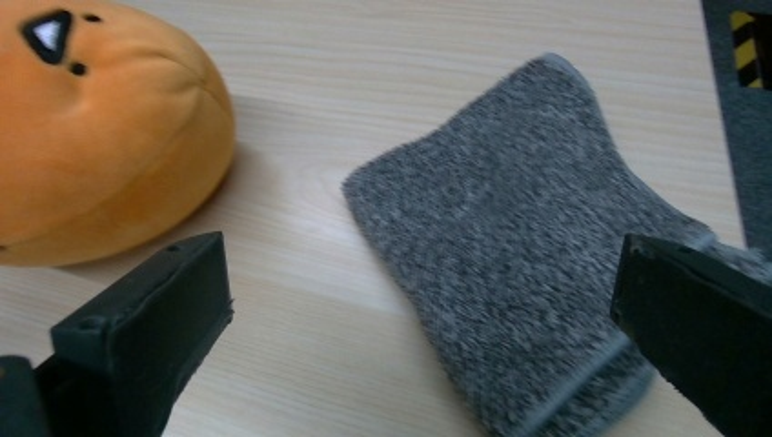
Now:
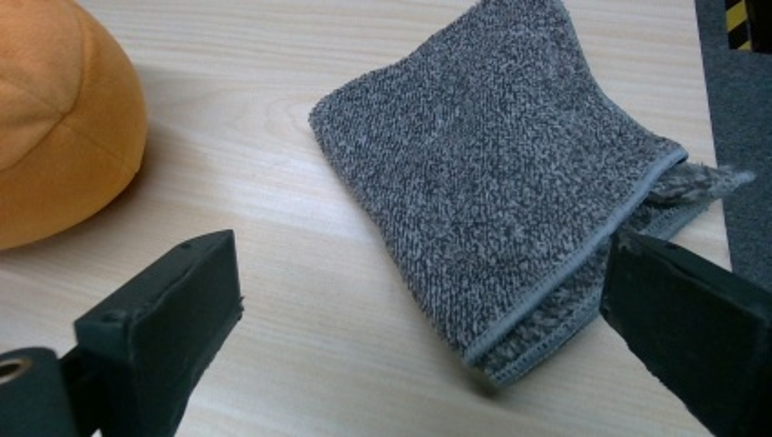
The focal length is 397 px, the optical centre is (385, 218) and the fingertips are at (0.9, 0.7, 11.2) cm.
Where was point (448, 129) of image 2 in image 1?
[478, 203]
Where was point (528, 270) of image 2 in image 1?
[563, 357]
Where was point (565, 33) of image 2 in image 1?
[591, 113]
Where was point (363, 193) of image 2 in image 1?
[397, 270]
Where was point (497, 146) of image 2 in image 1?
[530, 229]
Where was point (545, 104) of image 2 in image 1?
[575, 188]
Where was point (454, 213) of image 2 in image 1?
[487, 293]
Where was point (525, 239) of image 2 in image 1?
[559, 325]
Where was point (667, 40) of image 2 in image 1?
[687, 112]
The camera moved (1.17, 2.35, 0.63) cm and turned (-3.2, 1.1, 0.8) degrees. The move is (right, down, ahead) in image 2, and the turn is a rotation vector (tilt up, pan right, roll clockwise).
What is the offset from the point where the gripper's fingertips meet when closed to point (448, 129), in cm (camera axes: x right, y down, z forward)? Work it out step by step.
Same point in image 1: (478, 203)
Lens distortion: small
Corrected for the turn = (478, 203) rotated by (3.2, -1.1, -0.8) degrees = (470, 180)
Shift in y = 180 - 129 = 51 px
Pixels from centre = 180 - 218 = -38 px
Depth = (focal length * move down - pixels from centre * move ahead) / shift = (397 * 2.35 - (-38) * 0.63) / 51 = (932.95 - (-23.94)) / 51 = 956.89 / 51 = 18.8 cm
Right of the camera = (x - centre x) * depth / focal length = (448 - 385) * 18.8 / 397 = 3.0 cm
Down from the camera = (y - centre y) * depth / focal length = (129 - 218) * 18.8 / 397 = -4.2 cm
From the fingertips = (right, down, depth) - fingertips = (3.0, -4.2, 18.8) - (0.9, 0.7, 11.2) = (2.1, -4.9, 7.6) cm
If I closed now, would that point be between the fingertips? no
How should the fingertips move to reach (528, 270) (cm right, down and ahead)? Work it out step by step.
Same point in image 1: (563, 357)
Lens distortion: small
Corrected for the turn = (563, 357) rotated by (3.2, -1.1, -0.8) degrees = (553, 329)
Shift in y = 329 - 270 = 59 px
Pixels from centre = 329 - 218 = 111 px
Depth = (focal length * move down - pixels from centre * move ahead) / shift = (397 * 2.35 - 111 * 0.63) / 59 = (932.95 - 69.93) / 59 = 863.02 / 59 = 14.6 cm
Right of the camera = (x - centre x) * depth / focal length = (528 - 385) * 14.6 / 397 = 5.3 cm
Down from the camera = (y - centre y) * depth / focal length = (270 - 218) * 14.6 / 397 = 1.9 cm
From the fingertips = (right, down, depth) - fingertips = (5.3, 1.9, 14.6) - (0.9, 0.7, 11.2) = (4.4, 1.2, 3.4) cm
If I closed now, would that point be between the fingertips? no
